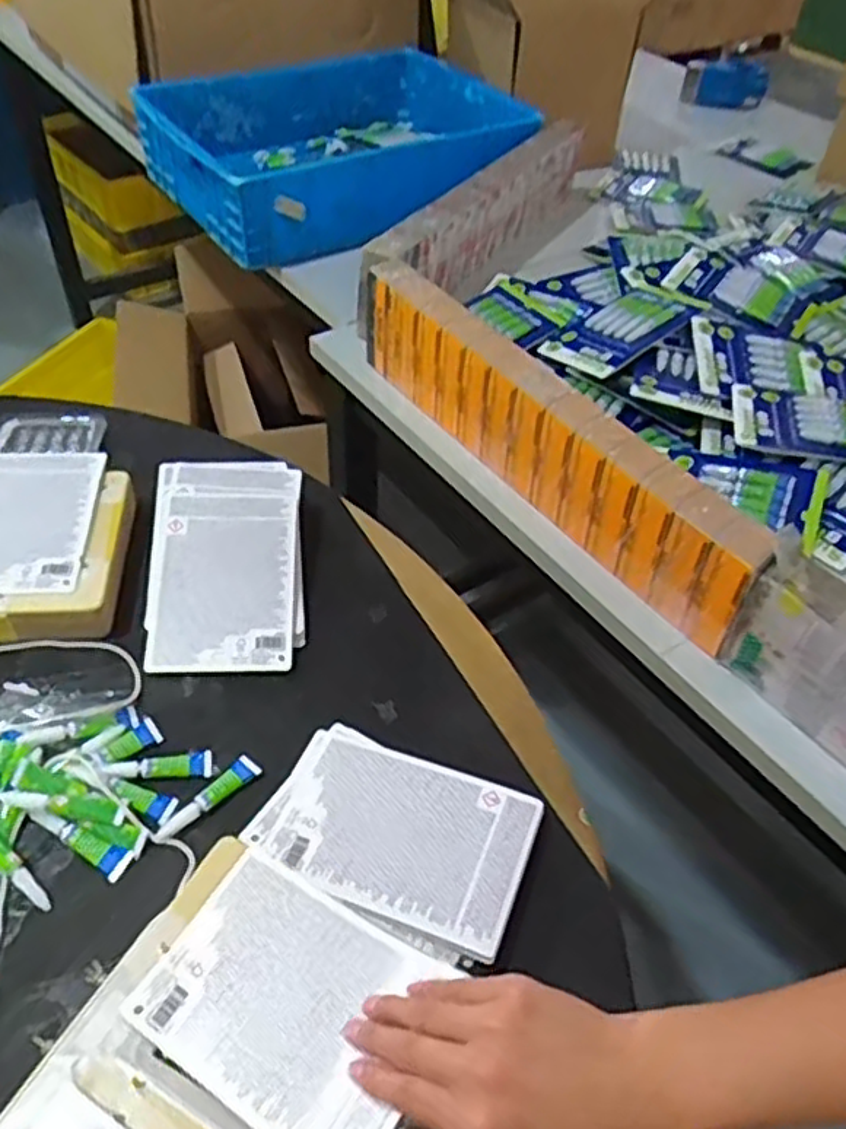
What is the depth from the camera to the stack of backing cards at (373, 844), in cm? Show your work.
Edges: (265, 802), (516, 899)
True size parallel to the image plane ≈ 18.6 cm
Apparent size = √((516 - 265)² + (899 - 802)²) = 269 px
Focal length ≈ 840 px
Distance = focal length · true size / apparent size = 840 · 18.6 / 269 = 58.1 cm
